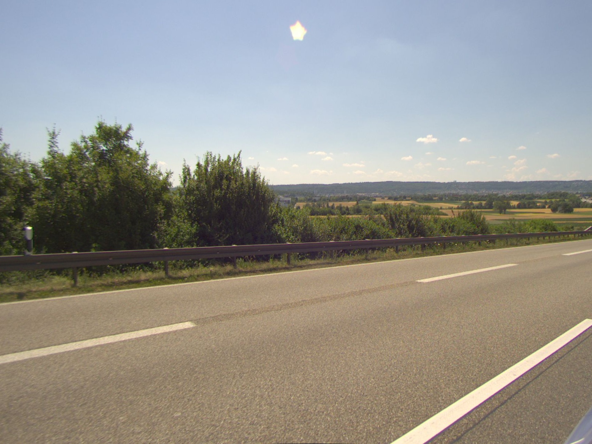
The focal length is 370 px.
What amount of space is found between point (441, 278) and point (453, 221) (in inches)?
736

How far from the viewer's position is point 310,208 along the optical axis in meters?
16.7

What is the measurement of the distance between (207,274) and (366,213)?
1430 cm

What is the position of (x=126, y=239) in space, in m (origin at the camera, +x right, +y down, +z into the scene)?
(-5.54, 0.54, 12.37)

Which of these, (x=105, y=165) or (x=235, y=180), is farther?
(x=235, y=180)

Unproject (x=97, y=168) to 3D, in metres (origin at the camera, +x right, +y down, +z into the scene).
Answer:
(-6.53, -1.70, 12.41)

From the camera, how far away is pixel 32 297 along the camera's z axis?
7395mm

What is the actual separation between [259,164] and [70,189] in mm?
7029

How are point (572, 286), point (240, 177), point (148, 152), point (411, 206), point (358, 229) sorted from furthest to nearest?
1. point (411, 206)
2. point (358, 229)
3. point (240, 177)
4. point (148, 152)
5. point (572, 286)

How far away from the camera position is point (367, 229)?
61.7 feet

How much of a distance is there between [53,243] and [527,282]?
43.9 feet

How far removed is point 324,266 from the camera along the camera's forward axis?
12.0 metres

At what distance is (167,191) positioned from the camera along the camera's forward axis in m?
14.5

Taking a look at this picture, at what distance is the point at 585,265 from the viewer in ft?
38.5

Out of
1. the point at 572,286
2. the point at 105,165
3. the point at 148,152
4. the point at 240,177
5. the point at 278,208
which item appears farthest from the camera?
the point at 278,208

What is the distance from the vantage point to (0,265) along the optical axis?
294 inches

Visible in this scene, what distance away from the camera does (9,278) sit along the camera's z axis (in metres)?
9.76

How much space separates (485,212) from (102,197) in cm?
2619

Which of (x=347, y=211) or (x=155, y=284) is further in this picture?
(x=347, y=211)

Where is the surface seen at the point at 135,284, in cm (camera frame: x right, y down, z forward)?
(-363, 137, 855)

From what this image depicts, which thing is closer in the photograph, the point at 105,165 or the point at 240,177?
the point at 105,165

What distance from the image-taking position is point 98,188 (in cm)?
1199

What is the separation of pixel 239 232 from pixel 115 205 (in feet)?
14.7
